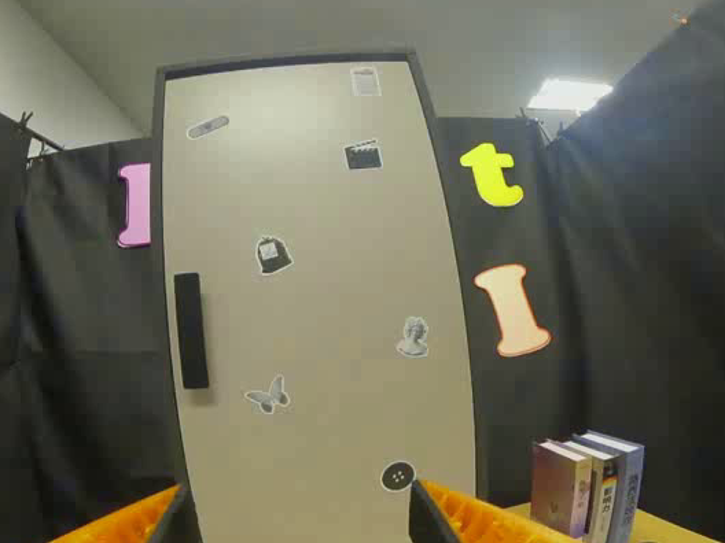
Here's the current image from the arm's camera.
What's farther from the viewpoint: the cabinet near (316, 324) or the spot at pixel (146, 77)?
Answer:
The spot at pixel (146, 77) is deeper.
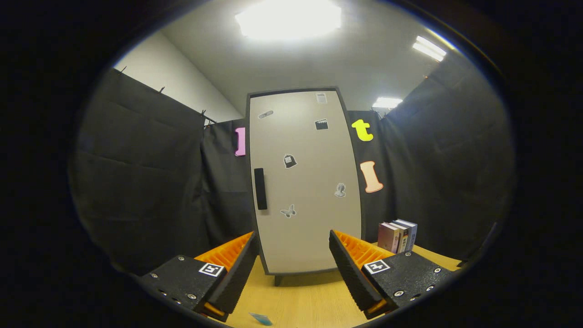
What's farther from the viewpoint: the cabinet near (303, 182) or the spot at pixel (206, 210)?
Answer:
The spot at pixel (206, 210) is deeper.
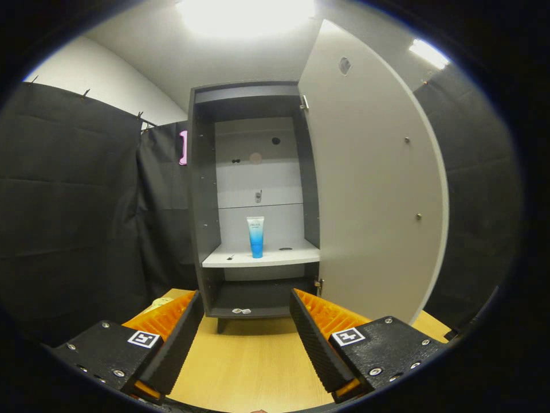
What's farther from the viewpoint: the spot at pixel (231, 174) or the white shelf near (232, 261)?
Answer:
The spot at pixel (231, 174) is deeper.
